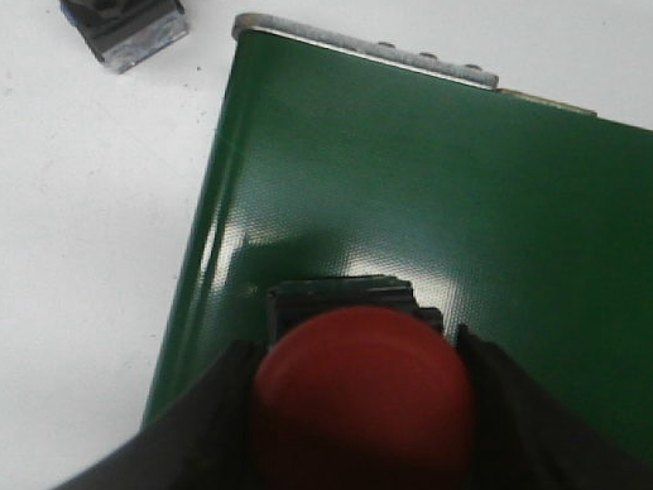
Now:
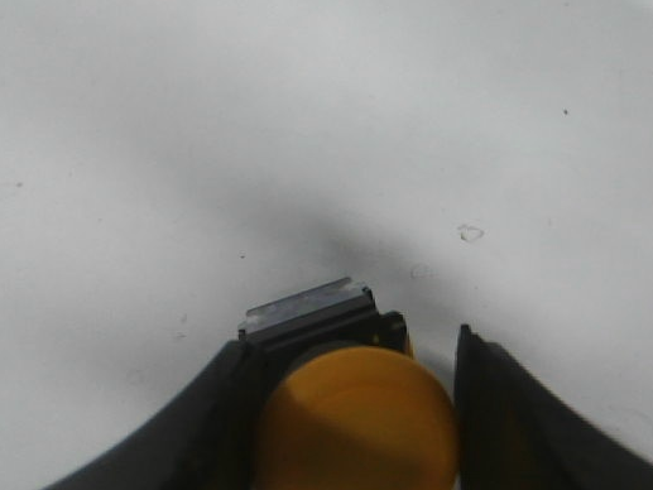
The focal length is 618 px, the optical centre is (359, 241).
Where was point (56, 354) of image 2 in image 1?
out of view
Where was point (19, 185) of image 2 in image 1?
out of view
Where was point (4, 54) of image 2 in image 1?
out of view
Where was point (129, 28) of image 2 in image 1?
out of view
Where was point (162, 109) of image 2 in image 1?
out of view
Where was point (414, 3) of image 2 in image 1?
out of view
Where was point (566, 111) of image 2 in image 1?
out of view
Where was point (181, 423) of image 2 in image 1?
on the gripper
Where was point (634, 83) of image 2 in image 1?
out of view
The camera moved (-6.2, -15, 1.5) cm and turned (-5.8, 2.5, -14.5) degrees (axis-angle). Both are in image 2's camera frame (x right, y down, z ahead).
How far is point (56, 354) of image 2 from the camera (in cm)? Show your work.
Match in image 1: out of view, so can't triangulate
Depth by eye ≈ 20.8 cm
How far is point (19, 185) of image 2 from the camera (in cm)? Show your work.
Match in image 1: out of view, so can't triangulate
Depth by eye ≈ 20.2 cm
